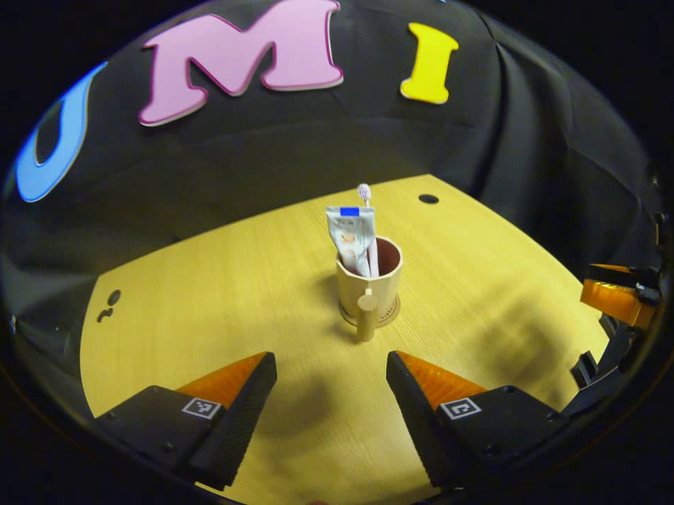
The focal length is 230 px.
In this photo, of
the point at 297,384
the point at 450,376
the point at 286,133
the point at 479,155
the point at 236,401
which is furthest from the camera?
the point at 479,155

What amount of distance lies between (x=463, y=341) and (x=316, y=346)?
0.212 m

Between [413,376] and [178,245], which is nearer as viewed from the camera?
[413,376]

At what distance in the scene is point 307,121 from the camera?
13.98 inches

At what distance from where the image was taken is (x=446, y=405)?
0.063 m

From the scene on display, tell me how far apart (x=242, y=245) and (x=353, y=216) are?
325 mm

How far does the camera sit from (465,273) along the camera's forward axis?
36.0 cm

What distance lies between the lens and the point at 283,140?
0.371 meters

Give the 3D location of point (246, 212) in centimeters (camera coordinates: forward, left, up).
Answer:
(48.0, 20.6, 10.5)

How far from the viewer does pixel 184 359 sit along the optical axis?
10.02 inches

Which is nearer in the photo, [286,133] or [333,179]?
[286,133]

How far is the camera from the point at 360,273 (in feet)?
0.779

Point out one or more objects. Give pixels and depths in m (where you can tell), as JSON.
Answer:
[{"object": "toothpaste tube", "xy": [351, 238], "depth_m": 0.217}, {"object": "wooden desktop", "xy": [221, 309], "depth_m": 0.330}, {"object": "toothbrush", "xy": [366, 197]}, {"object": "round coaster", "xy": [392, 317], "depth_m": 0.310}, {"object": "beige cup", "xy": [370, 284], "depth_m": 0.230}]

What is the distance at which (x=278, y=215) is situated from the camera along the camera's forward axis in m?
0.518

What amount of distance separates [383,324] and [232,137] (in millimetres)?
430

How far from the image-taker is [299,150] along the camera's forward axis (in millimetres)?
404

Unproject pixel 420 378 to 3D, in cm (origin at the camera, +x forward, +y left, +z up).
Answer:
(9.9, -4.6, -7.8)

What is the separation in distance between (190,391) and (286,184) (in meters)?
0.467
